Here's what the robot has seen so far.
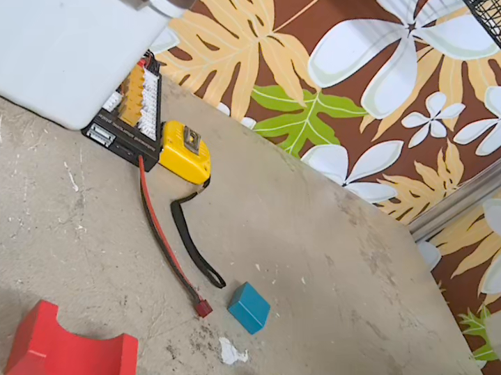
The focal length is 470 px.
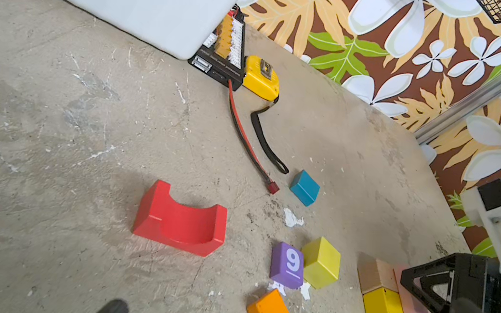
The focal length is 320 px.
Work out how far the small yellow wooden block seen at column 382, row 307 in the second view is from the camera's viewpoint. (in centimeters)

Somewhere near 34.5 centimeters.

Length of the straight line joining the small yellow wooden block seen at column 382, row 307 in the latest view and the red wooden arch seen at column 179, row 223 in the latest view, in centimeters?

Estimated: 23.7 centimeters.

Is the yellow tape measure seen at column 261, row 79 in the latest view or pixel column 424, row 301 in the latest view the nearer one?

Looks like pixel column 424, row 301 in the latest view.

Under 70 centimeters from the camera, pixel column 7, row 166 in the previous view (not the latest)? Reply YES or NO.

YES

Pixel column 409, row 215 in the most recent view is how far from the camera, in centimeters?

56.0 centimeters.

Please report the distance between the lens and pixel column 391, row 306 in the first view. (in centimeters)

Estimated at 63.2 centimeters.

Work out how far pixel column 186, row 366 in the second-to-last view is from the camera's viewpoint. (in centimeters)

It's about 31.6 centimeters away.

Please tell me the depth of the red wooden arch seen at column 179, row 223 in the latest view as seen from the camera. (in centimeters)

25.9 centimeters, roughly.

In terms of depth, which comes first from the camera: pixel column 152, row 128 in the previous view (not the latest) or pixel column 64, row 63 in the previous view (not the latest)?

Pixel column 64, row 63 in the previous view (not the latest) is closest.

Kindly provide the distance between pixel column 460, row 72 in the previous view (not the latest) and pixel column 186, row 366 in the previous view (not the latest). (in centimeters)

Roughly 59.2 centimeters.

